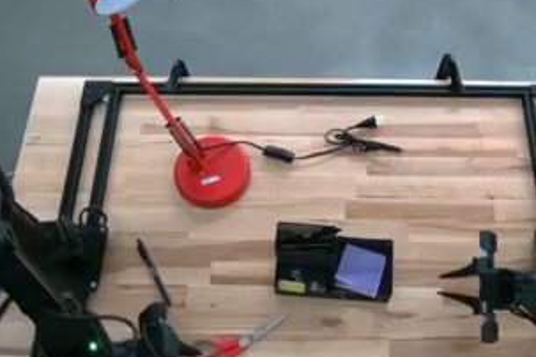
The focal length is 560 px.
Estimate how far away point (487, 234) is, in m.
0.923
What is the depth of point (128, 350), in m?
0.846
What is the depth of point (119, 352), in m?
0.837
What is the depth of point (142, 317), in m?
0.933
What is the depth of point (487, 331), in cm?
89.6
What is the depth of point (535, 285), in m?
0.811
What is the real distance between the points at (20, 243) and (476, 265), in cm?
71.4
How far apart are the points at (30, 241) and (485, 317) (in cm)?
72.6
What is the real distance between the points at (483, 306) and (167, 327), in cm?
50.7
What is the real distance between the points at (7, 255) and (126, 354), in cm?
25.3
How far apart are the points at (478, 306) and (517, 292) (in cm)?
6.9
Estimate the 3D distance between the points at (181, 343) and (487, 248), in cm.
52.5
